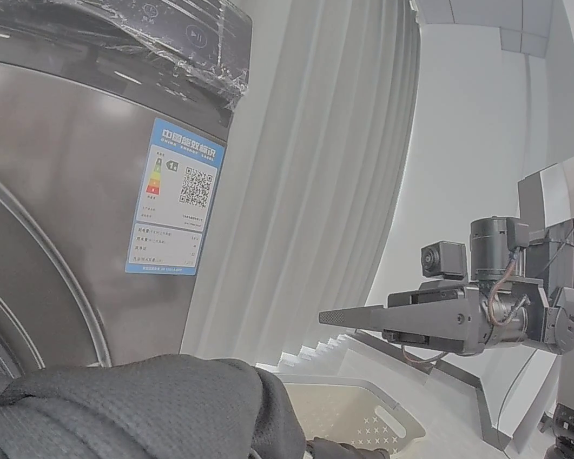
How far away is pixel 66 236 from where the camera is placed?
0.446 ft

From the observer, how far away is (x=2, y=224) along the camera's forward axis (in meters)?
0.106

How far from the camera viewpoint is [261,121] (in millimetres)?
857

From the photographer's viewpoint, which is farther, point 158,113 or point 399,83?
point 399,83

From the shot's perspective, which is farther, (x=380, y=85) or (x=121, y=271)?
(x=380, y=85)

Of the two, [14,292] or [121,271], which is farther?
[121,271]

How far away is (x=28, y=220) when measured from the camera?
11.7 centimetres

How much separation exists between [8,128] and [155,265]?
0.132 m

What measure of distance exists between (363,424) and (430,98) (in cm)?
259.3

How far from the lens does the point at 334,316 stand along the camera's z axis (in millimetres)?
274

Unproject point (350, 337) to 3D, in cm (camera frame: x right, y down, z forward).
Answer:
(57.7, 89.5, 234.7)

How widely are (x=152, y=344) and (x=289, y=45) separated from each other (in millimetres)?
1025

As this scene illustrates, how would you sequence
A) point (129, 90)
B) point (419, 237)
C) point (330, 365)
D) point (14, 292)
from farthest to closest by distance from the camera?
point (419, 237), point (330, 365), point (129, 90), point (14, 292)

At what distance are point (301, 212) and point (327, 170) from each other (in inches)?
9.78

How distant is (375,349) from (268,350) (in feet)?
4.340

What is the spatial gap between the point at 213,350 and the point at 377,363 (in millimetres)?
1437

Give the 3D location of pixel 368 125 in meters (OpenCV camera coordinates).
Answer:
(0.446, -0.565, 1.553)

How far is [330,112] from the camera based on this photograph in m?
1.210

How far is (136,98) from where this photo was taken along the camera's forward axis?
159mm

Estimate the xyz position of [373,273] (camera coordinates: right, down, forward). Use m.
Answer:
(0.721, 0.341, 2.345)

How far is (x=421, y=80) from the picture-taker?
2410 mm

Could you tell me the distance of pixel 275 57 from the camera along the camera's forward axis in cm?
85.3

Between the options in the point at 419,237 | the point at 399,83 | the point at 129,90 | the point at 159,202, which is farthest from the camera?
the point at 419,237
